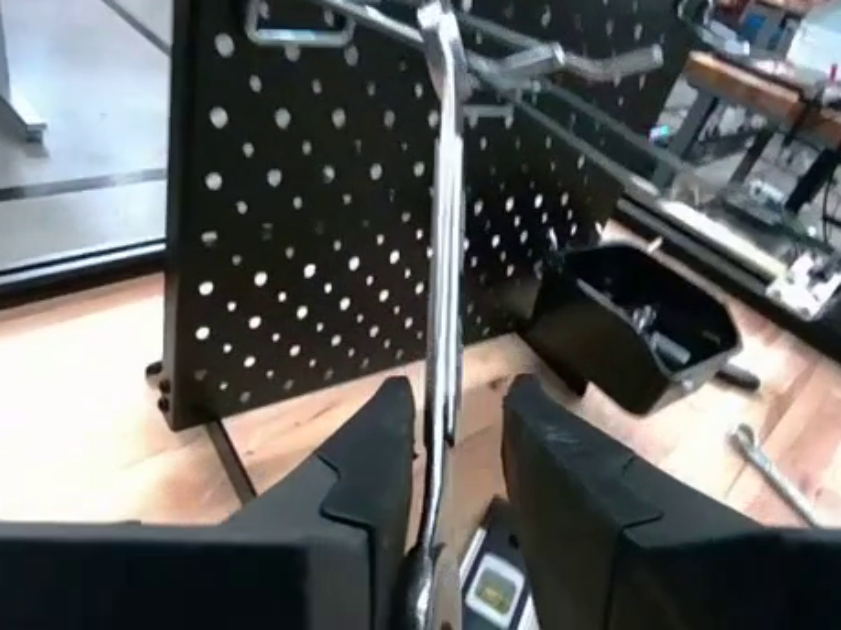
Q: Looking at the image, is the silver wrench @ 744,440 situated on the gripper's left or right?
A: right
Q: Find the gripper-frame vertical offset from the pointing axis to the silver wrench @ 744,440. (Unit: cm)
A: down 19.8
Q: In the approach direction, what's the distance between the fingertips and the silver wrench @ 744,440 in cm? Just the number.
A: 29.8
